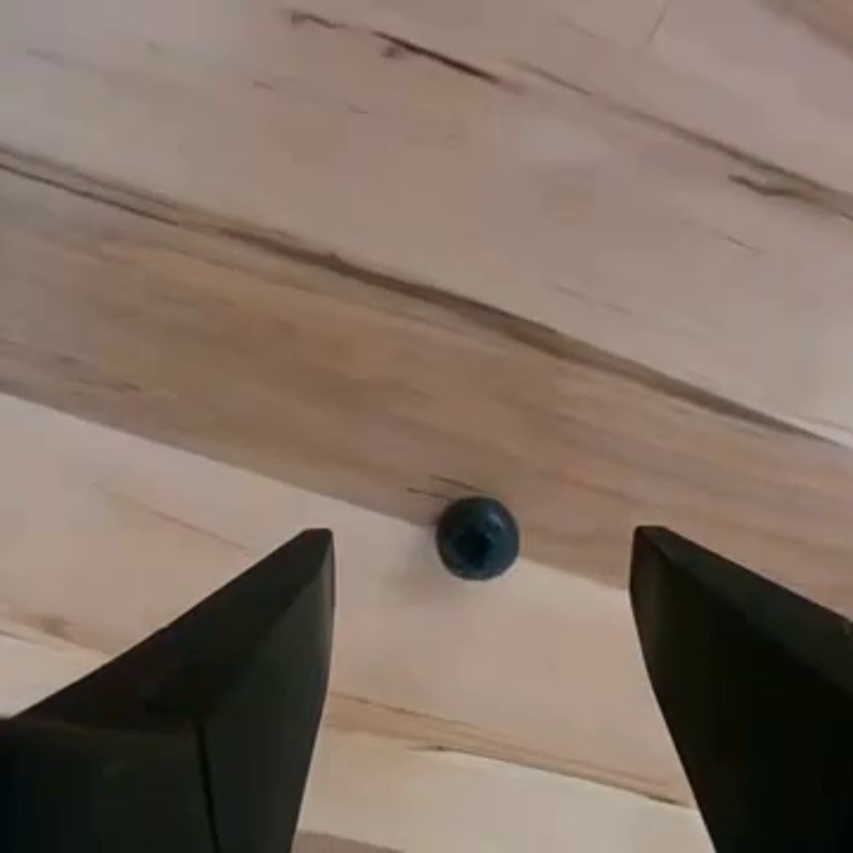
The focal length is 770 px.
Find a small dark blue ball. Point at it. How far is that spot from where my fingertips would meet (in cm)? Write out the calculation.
Where the fingertips would meet: pixel (493, 558), depth ≈ 10.9 cm
Small dark blue ball: pixel (477, 541), depth ≈ 14.3 cm
Forward = object depth - fingertip depth = 14.3 - 10.9 = 3.4 cm
Right of the fingertips ≈ 0.0 cm
Down from the fingertips ≈ 0.3 cm
Total distance = √(forward² + right² + down²) = √(3.4² + 0.0² + 0.3²) = 3.4 cm
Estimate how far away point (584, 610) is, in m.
0.161
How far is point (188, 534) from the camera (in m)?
0.144
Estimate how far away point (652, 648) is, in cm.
9.7
